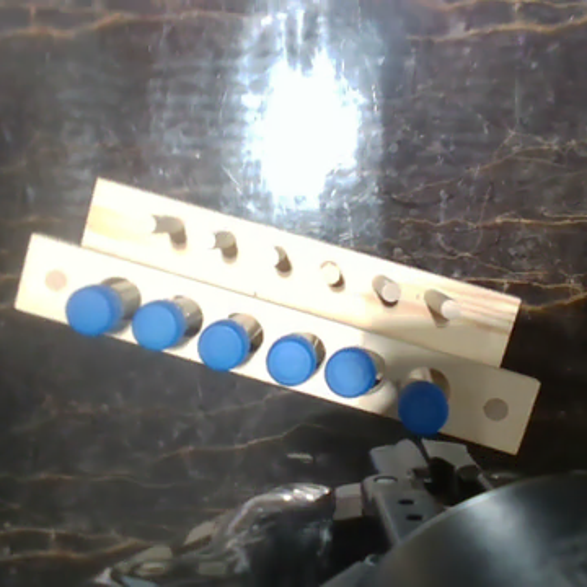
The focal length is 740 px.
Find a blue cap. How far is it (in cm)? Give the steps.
Pixel: (423, 410)
Endpoints: (398, 407), (447, 407)
Size in pixels = 447 - 398 = 49 px
Real size ≈ 2.0 cm
Depth = focal length × real size / size in pixels = 740 × 2.0 / 49 = 30.2 cm
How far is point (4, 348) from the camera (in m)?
0.424
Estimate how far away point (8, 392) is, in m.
0.426
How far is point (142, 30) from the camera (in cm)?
40.0
